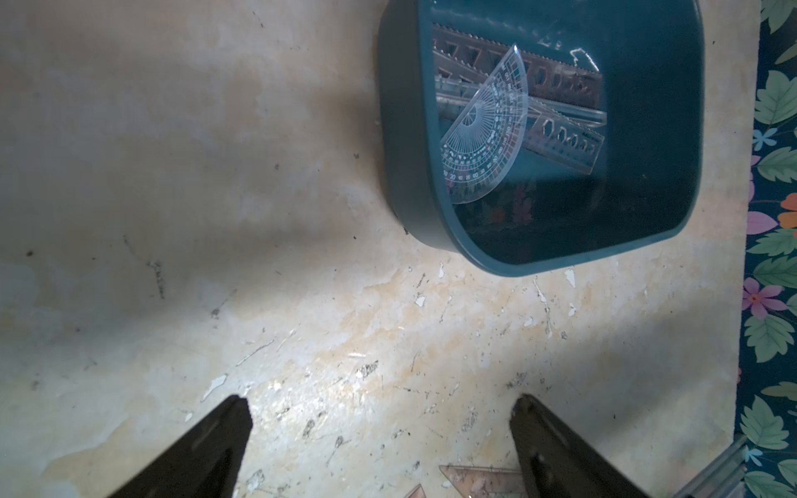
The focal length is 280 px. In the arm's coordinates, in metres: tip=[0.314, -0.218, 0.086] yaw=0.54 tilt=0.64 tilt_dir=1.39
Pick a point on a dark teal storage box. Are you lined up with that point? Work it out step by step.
Dark teal storage box: at (610, 211)
Spot straight below the gripper: (330, 342)
Offset right in the image ~ 0.245 m
Offset up in the image ~ 0.080 m
Image right, in the arm's axes = (cos(yaw), sin(yaw)) = (cos(0.54), sin(0.54)) = (0.858, 0.514)
Image up, in the arm's axes = (-sin(yaw), cos(yaw)) = (-0.514, 0.858)
Move = offset right * image right + offset up * image up = 0.245 * (0.858, 0.514) + 0.080 * (-0.514, 0.858) = (0.169, 0.195) m
Goal = tip + move = (0.314, -0.218) + (0.169, 0.195) = (0.483, -0.023) m
Distance to move = sqrt(0.169**2 + 0.195**2) = 0.258 m
Lined up (within 0.02 m)? 0.258 >= 0.02, so no
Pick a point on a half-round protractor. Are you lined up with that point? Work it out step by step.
Half-round protractor: at (480, 144)
Spot straight below the gripper: (330, 342)
Offset right in the image ~ 0.102 m
Offset up in the image ~ 0.117 m
Image right, in the arm's axes = (cos(yaw), sin(yaw)) = (cos(0.54), sin(0.54)) = (0.858, 0.514)
Image up, in the arm's axes = (-sin(yaw), cos(yaw)) = (-0.514, 0.858)
Move = offset right * image right + offset up * image up = 0.102 * (0.858, 0.514) + 0.117 * (-0.514, 0.858) = (0.027, 0.153) m
Goal = tip + move = (0.314, -0.218) + (0.027, 0.153) = (0.341, -0.065) m
Distance to move = sqrt(0.027**2 + 0.153**2) = 0.155 m
Lined up (within 0.02 m)? 0.155 >= 0.02, so no
